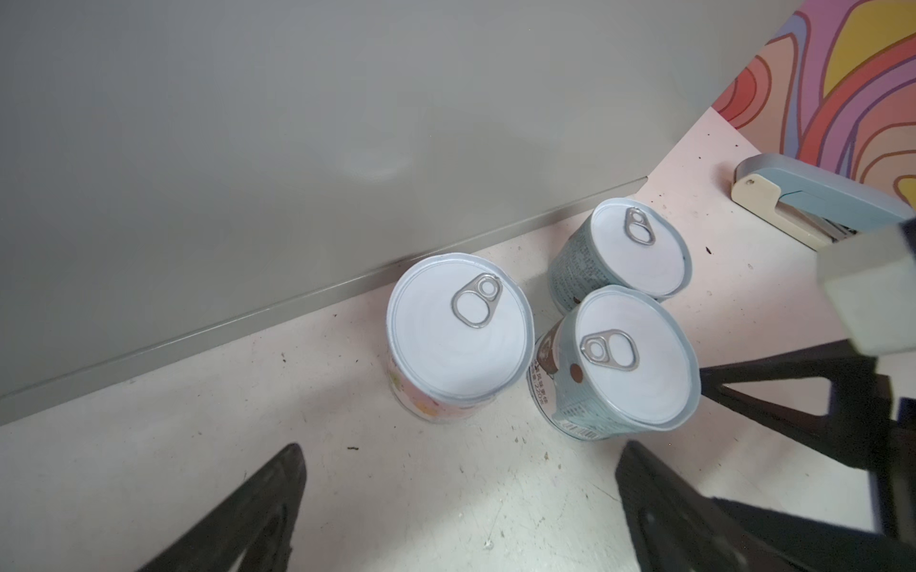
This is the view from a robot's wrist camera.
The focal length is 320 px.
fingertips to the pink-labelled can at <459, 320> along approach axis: 7 cm
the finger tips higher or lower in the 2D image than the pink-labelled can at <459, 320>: lower
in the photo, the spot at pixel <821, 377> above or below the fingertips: above
